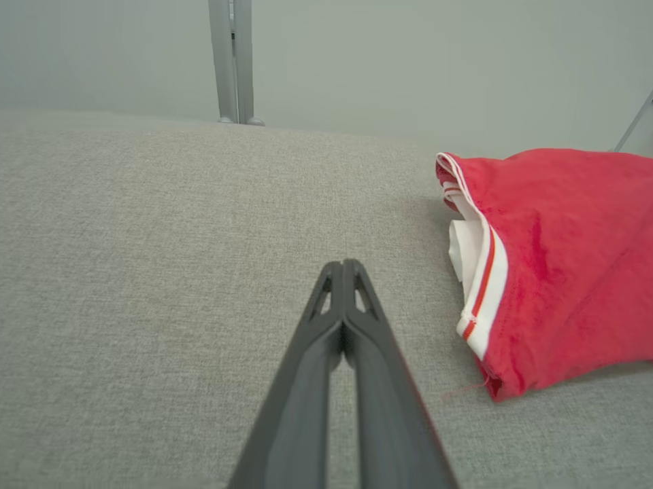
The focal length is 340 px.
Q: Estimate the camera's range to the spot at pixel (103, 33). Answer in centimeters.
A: Approximately 56.7 cm
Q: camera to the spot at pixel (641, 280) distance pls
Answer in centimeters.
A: Approximately 19.0 cm
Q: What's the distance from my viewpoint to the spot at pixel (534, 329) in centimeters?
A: Approximately 17.2 cm
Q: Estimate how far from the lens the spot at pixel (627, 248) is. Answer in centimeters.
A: Approximately 19.8 cm
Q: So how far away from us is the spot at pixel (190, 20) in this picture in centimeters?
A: Approximately 57.0 cm
